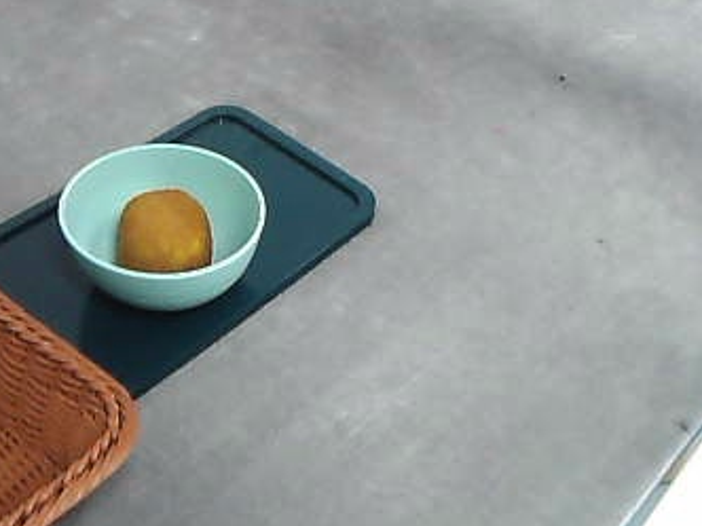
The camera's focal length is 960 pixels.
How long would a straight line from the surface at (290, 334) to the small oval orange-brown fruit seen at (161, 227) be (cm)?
10
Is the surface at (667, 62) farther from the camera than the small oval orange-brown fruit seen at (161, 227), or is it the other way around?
surface at (667, 62)
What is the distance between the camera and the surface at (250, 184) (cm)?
61
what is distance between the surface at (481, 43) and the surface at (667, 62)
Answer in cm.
17
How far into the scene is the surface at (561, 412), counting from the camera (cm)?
57
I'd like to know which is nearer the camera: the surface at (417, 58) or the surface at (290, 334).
surface at (290, 334)
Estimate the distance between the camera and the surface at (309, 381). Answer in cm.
57
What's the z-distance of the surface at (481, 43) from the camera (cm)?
85
